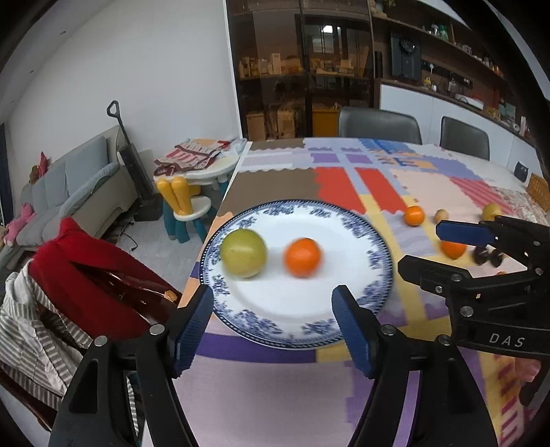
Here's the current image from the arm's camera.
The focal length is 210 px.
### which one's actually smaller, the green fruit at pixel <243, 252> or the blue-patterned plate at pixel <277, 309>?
The green fruit.

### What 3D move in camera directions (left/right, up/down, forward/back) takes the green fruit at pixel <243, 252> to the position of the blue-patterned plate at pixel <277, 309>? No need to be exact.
32 mm right, 54 mm down and 4 mm back.

